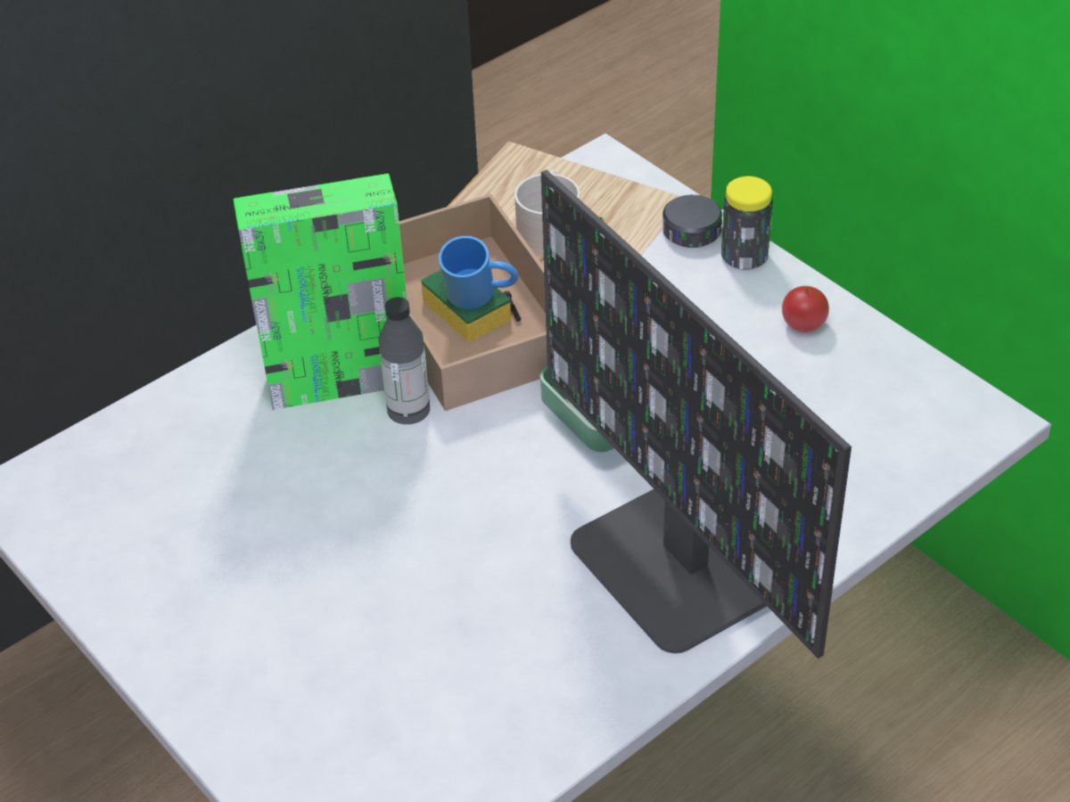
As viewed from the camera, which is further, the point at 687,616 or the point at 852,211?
the point at 852,211

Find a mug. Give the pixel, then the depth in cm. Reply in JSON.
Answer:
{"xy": [471, 273], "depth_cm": 243.6}

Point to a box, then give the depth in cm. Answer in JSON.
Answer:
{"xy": [322, 285], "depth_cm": 222.9}

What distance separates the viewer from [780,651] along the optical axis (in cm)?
294.6

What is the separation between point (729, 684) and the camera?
114.28 inches

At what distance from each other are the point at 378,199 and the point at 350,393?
305 millimetres

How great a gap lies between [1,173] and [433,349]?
648 mm

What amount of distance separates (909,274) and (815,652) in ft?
3.297

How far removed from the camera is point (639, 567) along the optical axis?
213.5 cm

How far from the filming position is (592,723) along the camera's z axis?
1.992 m

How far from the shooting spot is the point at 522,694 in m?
2.022

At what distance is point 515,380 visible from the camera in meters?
2.363

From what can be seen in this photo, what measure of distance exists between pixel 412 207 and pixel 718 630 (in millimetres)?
1247

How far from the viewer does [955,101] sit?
2.507 metres

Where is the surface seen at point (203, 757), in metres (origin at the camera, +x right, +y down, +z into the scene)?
(-0.361, 0.389, 1.974)

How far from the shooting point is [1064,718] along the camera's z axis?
9.310ft

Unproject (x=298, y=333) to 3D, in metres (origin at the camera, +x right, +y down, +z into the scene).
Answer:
(-0.297, -0.085, 2.274)

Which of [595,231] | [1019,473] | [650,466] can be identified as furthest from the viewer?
[1019,473]

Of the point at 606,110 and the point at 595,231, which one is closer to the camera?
the point at 595,231
